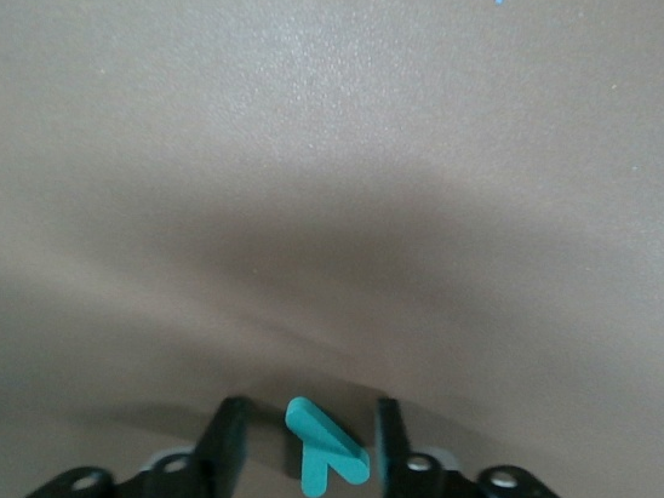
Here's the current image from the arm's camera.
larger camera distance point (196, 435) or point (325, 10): point (196, 435)
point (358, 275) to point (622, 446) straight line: 4.3 in
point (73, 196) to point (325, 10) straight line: 3.7 in
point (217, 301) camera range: 5.8 in
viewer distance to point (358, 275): 5.8 in
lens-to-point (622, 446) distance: 6.2 in
